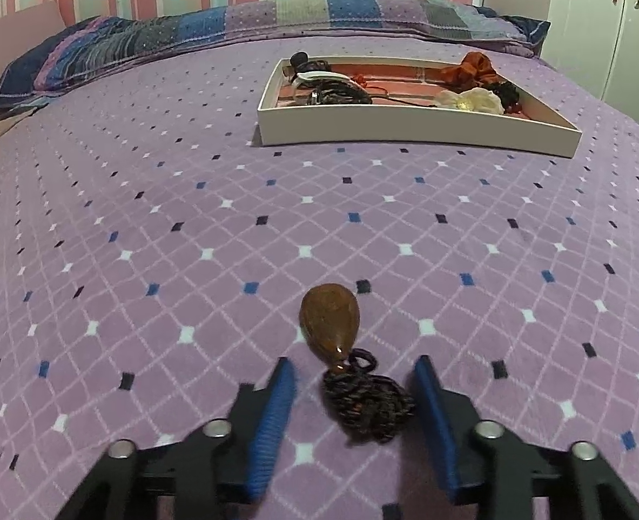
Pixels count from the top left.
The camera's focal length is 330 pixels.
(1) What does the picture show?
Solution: A gripper is positioned around a brown teardrop-shaped object with a dark knotted cord on a purple bedspread, with a shallow box of small items behind it.
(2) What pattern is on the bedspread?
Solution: It has a lattice of pale crossing lines dotted with small white, black and blue diamonds.
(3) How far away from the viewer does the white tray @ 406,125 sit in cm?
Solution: 26.6 cm from the camera.
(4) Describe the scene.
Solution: A brown, glossy teardrop-shaped object with a dark knotted cord lies on a purple patterned bedspread, between two blue-padded gripper fingers. Behind it is a shallow white box holding dark cords, a brown scrunchie-like item and other small things. A folded plaid cloth lies at the back, with pale green cabinet-like panels at the upper right.
